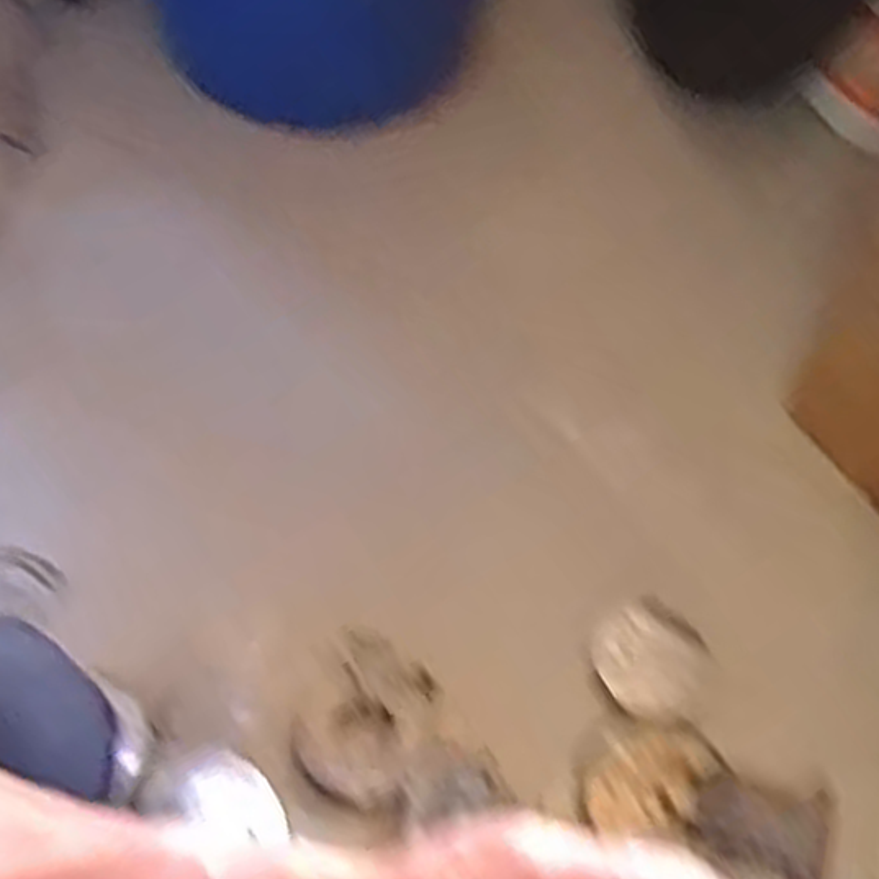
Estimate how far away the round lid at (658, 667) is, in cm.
94.4
